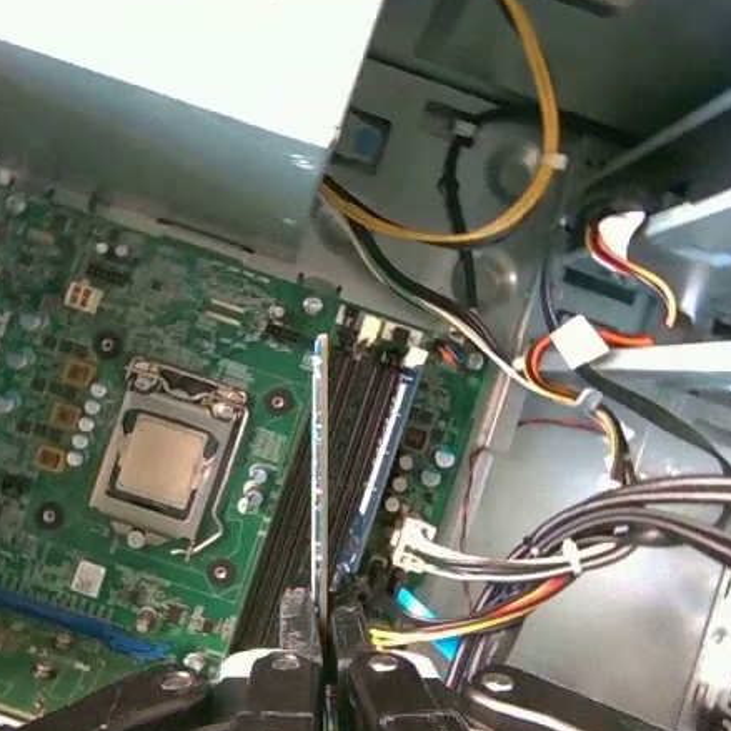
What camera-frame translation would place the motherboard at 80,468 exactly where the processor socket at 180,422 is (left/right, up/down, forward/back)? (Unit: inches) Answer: 1.7 inches to the right / 0.8 inches up / 0.1 inches back.
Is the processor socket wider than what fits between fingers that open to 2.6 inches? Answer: No.
